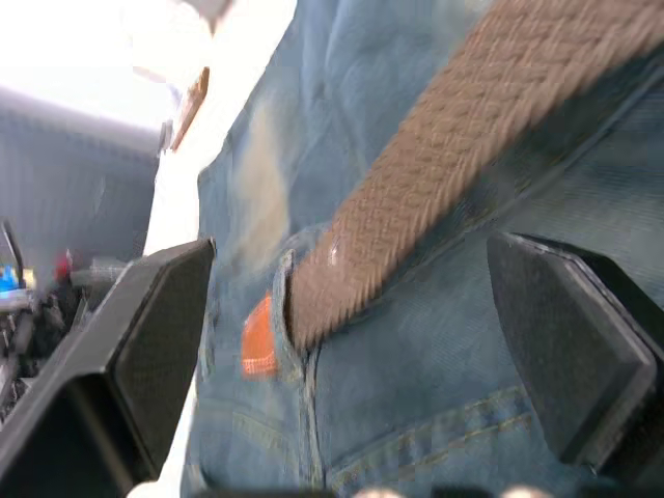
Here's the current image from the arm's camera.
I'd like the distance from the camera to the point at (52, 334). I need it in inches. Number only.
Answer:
9.7
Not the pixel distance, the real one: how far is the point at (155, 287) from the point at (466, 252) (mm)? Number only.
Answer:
86
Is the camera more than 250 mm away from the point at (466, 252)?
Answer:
nope
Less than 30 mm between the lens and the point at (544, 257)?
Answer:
nope
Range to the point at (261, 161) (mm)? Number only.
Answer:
326
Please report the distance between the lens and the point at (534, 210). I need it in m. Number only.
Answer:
0.107
